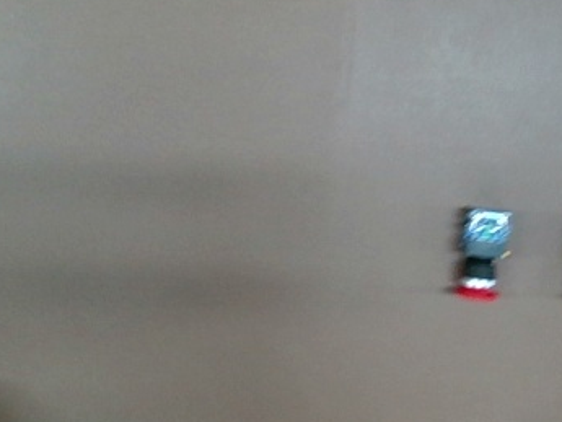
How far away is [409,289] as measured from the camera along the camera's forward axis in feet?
1.79

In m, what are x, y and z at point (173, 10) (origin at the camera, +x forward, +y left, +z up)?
(0.531, 0.086, 0.162)

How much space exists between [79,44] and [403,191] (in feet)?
0.96

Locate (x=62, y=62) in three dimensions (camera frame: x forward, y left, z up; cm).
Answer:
(54.5, 17.8, 12.1)

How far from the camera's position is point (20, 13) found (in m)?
0.54

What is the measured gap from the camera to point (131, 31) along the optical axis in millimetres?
537

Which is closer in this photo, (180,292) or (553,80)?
(553,80)

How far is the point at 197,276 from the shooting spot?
56.2 centimetres

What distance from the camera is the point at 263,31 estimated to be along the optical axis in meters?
0.53

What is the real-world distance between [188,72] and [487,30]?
0.818ft

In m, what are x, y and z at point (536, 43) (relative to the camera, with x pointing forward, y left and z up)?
(0.506, -0.211, 0.139)

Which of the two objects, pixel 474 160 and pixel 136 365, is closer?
pixel 474 160

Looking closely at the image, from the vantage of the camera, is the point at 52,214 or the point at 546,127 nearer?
the point at 546,127

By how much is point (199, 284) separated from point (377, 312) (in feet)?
0.52

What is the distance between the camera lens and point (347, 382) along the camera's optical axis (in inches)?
22.22

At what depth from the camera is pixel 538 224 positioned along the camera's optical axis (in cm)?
52.8

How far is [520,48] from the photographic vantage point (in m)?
0.51

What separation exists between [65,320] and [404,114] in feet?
1.14

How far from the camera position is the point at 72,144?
0.56 metres

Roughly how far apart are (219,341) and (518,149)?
1.022 feet

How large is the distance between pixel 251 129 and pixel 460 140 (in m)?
0.18
